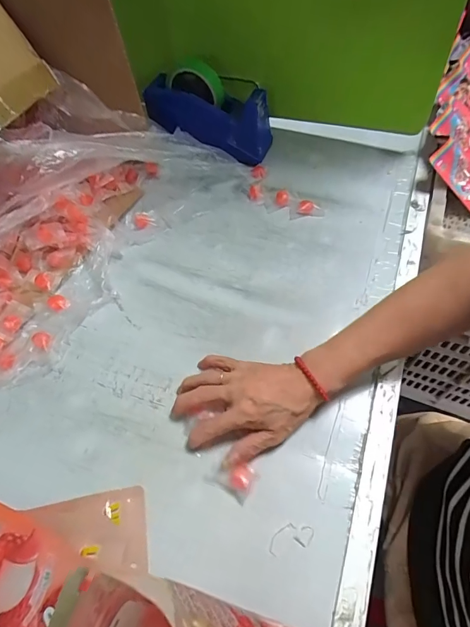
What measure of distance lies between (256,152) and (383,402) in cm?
45.1

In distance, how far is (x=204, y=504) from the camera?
0.356m

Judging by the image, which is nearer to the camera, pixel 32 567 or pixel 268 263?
pixel 32 567

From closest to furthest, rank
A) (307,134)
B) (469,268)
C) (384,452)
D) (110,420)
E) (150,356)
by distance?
(469,268) < (384,452) < (110,420) < (150,356) < (307,134)

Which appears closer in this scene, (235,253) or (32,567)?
(32,567)

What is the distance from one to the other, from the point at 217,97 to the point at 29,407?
52.5 cm

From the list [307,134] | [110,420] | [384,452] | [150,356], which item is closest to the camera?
[384,452]

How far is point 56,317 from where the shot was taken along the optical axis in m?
0.487

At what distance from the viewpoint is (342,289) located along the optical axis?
18.80 inches

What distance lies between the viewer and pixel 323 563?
1.072 feet

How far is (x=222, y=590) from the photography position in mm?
318

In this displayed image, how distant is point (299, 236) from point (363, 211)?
110mm

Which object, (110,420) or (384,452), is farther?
(110,420)

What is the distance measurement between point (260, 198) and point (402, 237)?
0.724ft

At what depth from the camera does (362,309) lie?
464mm

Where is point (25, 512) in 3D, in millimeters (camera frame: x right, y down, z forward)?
(-204, 194, 355)

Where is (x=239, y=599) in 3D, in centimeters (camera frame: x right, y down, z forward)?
(0.4, 24.6, 31.4)

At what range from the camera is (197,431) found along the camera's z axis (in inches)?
14.59

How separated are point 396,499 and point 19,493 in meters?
0.417

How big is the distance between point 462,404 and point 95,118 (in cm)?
112.9

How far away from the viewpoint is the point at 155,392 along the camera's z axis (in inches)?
16.72

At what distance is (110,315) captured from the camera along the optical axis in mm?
488

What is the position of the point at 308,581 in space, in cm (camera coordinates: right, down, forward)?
(6.5, 23.5, 32.1)
